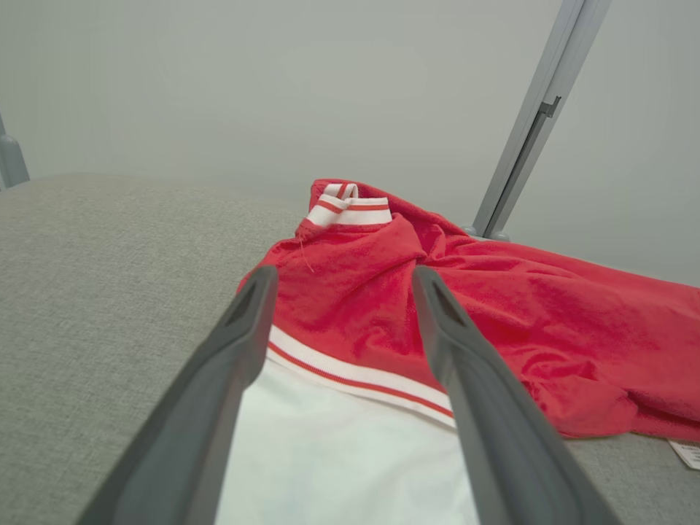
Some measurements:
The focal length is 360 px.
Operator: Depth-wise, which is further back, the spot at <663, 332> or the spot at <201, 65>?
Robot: The spot at <201, 65>, it's more distant.
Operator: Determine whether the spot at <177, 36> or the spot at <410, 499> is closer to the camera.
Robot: Going with the spot at <410, 499>.
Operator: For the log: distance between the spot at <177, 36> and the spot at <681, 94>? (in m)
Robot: About 0.824 m apart.
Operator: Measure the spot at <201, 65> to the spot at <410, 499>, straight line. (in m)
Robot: I get 0.679 m.
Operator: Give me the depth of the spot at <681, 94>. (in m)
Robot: It's 0.532 m away.
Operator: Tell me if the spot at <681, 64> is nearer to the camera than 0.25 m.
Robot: No.
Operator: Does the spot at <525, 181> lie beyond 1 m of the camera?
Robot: No.
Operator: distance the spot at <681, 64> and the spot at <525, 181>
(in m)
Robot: The distance is about 0.282 m.
